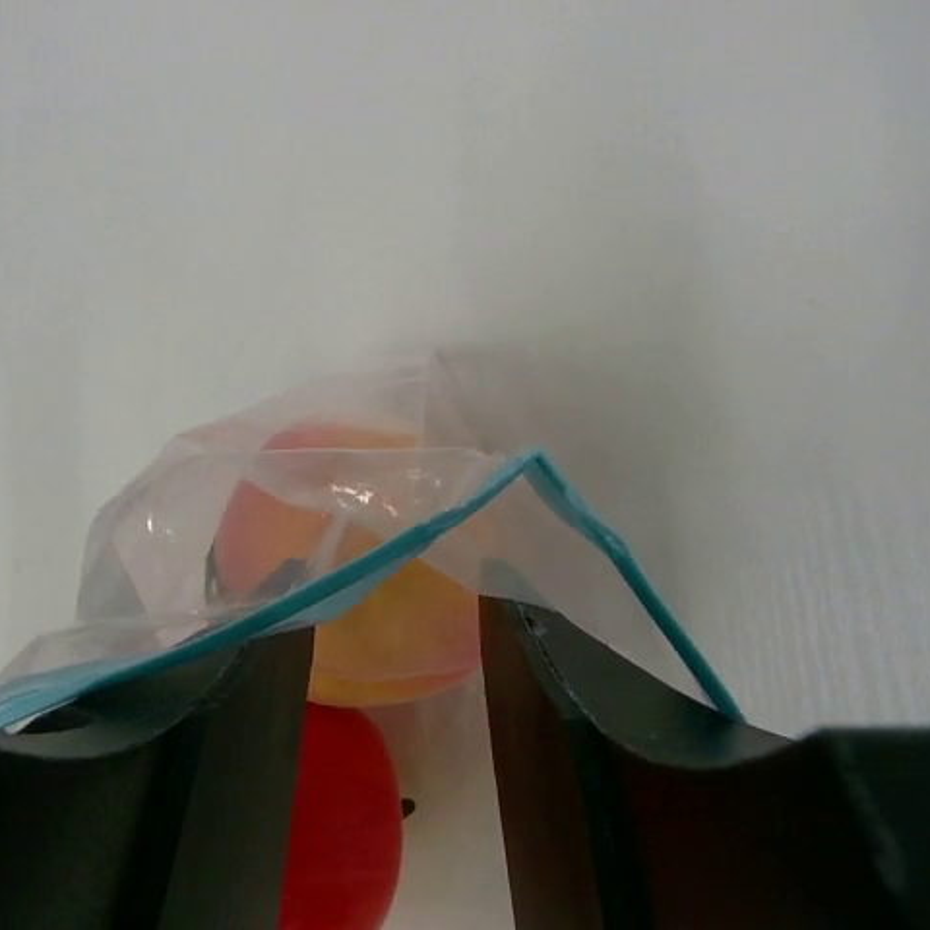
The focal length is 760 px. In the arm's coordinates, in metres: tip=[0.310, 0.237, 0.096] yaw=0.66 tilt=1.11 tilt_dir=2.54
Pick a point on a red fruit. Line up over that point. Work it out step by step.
Red fruit: at (340, 760)
Spot straight below the gripper: (546, 578)
Offset right in the picture ≈ -0.034 m
Offset up in the picture ≈ -0.044 m
Picture right, in the arm's axes = (cos(yaw), sin(yaw)) = (cos(0.66), sin(0.66)) = (0.790, 0.613)
Picture up, in the arm's axes = (-sin(yaw), cos(yaw)) = (-0.613, 0.790)
Move = offset right × picture right + offset up × picture up = -0.034 × (0.790, 0.613) + (-0.044) × (-0.613, 0.790) = (0.000, -0.056) m
New position = tip + move = (0.310, 0.237) + (0.000, -0.056) = (0.310, 0.181) m
Distance to move = √(0.000² + (-0.056)²) = 0.056 m
Already lined up (within 0.02 m)? 0.056 ≥ 0.02, so no
